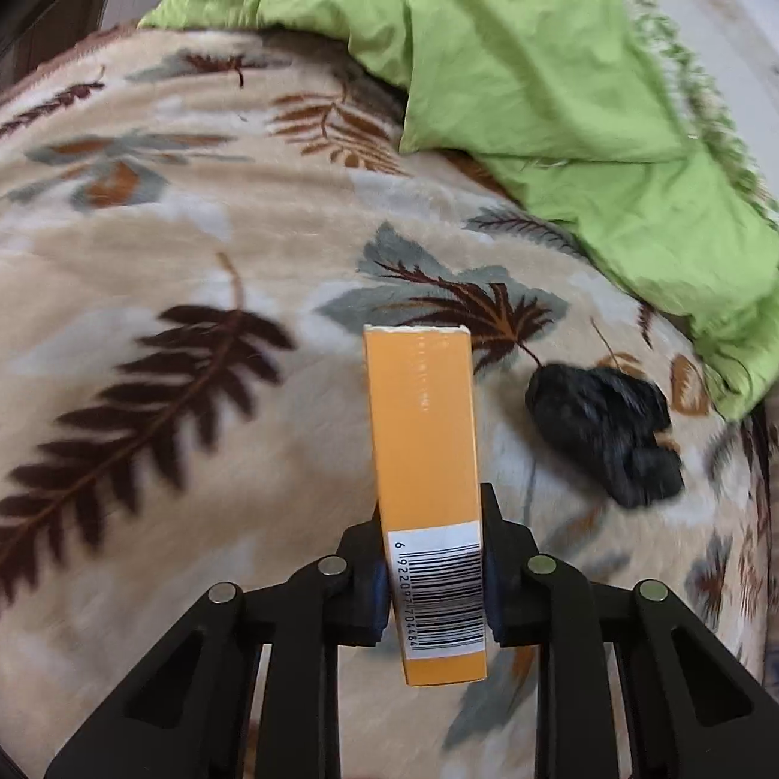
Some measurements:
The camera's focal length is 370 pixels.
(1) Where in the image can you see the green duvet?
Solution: column 565, row 114
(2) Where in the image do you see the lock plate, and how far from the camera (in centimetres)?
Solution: I can't find the lock plate in this picture.
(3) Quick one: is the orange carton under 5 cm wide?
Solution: yes
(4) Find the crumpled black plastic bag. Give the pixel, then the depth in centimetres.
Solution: column 607, row 432, 16.5 cm
